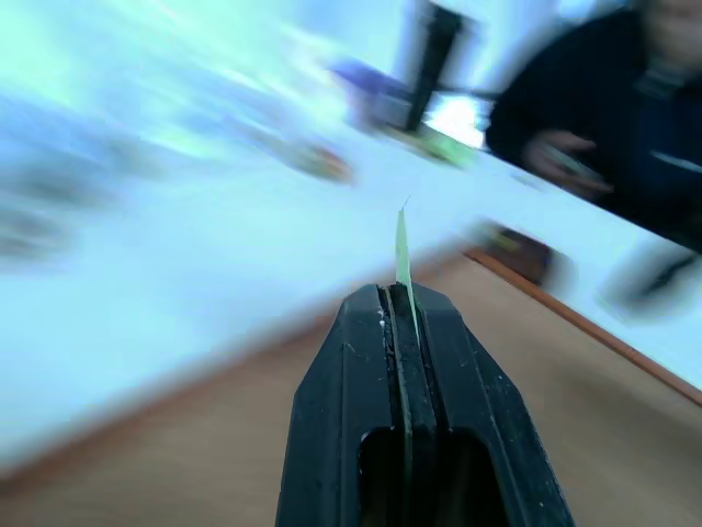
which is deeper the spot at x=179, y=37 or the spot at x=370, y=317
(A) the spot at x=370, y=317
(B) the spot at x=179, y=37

(B) the spot at x=179, y=37

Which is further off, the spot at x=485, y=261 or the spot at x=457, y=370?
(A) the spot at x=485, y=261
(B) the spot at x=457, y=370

(A) the spot at x=485, y=261

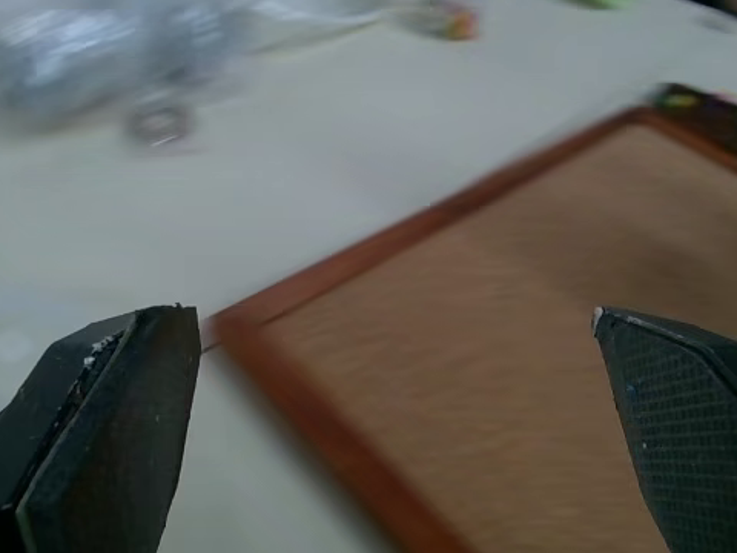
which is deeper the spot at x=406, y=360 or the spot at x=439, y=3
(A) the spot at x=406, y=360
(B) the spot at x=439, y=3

(B) the spot at x=439, y=3

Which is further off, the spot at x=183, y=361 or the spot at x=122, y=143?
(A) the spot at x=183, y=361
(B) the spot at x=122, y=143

(B) the spot at x=122, y=143

